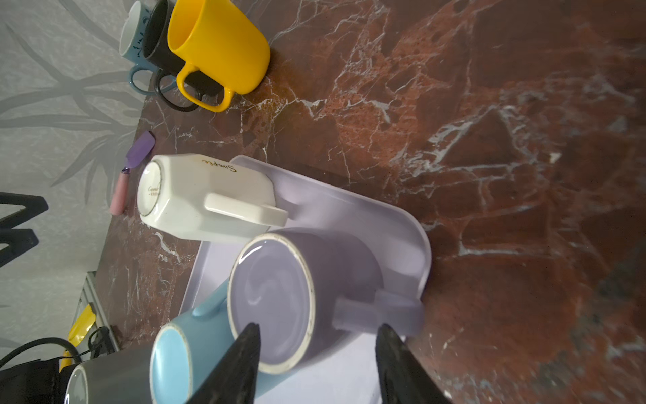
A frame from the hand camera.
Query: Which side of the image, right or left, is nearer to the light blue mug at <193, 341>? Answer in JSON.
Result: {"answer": "left"}
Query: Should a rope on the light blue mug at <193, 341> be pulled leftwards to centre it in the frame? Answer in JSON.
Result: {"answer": "no"}
